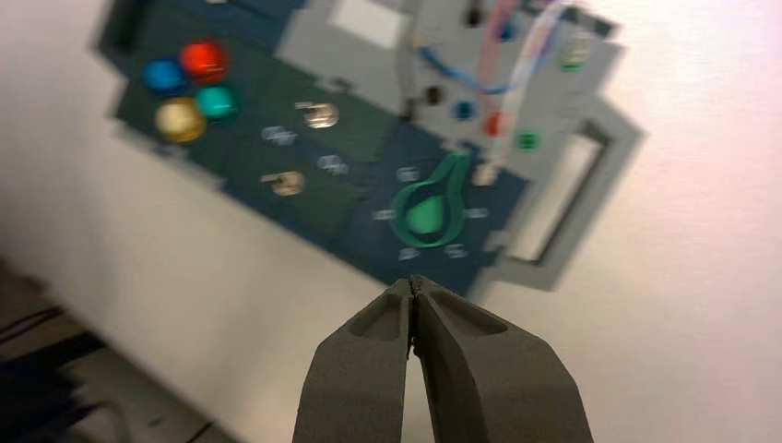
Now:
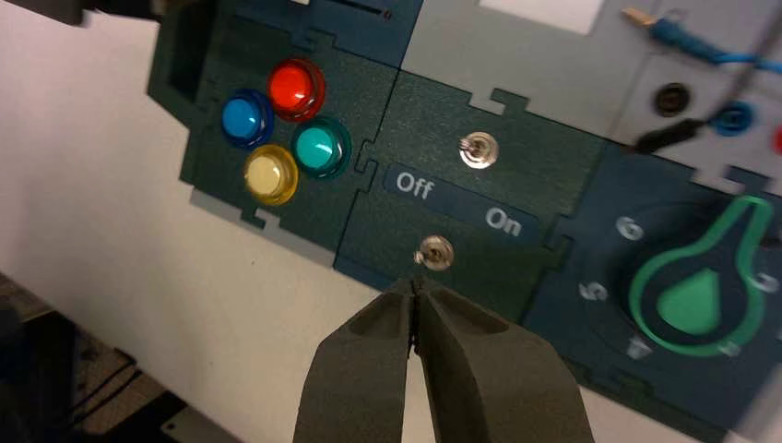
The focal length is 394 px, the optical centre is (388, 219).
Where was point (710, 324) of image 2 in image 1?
[435, 227]
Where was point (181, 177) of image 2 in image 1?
[115, 115]
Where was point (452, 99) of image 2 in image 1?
[309, 79]
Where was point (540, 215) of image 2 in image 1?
[357, 162]
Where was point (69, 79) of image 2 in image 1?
[17, 30]
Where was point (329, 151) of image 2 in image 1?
[226, 106]
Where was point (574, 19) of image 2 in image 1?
[382, 39]
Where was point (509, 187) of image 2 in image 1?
[340, 142]
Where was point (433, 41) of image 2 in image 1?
[300, 41]
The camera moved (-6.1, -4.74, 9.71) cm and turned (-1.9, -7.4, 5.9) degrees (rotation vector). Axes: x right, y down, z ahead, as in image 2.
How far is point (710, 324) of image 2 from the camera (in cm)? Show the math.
In image 1: (435, 227)
Lens distortion: small
Without the rotation = (435, 227) rotated by (1.9, 7.4, -5.9) degrees = (488, 206)
Shift in x = 488 - 710 = -222 px
Pixels from centre = 488 - 388 = 100 px
Depth = (focal length × move right - pixels from centre × move ahead) / shift = (394 × (-6.1) - 100 × 9.71) / (-222) = (-2403.4 - 971) / (-222) = -3374.4 / (-222) = 15.2 cm
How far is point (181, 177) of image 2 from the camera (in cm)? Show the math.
In image 1: (115, 115)
Lens distortion: small
Without the rotation = (115, 115) rotated by (1.9, 7.4, -5.9) degrees = (174, 134)
Shift in y = 134 - 177 = -43 px
Pixels from centre = 134 - 219 = -85 px
Depth = (focal length × move down - pixels from centre × move ahead) / shift = (394 × (-4.74) - (-85) × 9.71) / (-43) = (-1867.56 - (-825.35)) / (-43) = -1042.21 / (-43) = 24.2 cm
